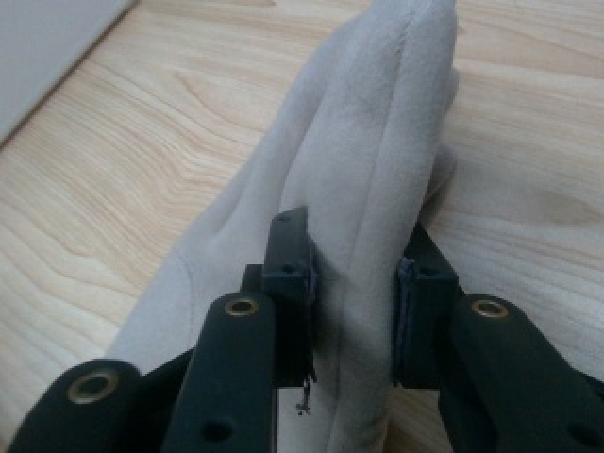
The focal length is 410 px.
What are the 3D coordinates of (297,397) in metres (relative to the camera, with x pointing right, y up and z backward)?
(-0.001, -0.037, -0.089)

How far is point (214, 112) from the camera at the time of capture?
188 mm

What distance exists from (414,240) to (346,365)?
0.03 metres

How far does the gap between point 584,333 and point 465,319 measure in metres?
0.07

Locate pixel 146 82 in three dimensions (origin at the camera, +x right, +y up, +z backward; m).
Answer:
(-0.081, 0.075, -0.212)

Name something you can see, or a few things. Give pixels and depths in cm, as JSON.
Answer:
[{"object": "glove", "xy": [374, 142], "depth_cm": 8.3}]

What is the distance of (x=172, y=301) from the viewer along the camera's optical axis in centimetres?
13.8

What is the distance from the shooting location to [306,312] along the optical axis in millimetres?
77

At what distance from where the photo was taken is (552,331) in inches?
4.37

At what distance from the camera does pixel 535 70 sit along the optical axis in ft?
0.49

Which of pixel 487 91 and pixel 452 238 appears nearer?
pixel 452 238

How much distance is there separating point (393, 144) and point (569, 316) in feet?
0.24

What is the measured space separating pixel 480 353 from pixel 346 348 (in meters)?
0.03

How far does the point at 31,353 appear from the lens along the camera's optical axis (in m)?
0.16

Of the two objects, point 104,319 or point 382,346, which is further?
point 104,319

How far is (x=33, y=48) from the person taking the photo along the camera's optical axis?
215mm

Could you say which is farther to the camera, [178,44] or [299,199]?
[178,44]

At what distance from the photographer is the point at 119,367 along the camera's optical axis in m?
0.06
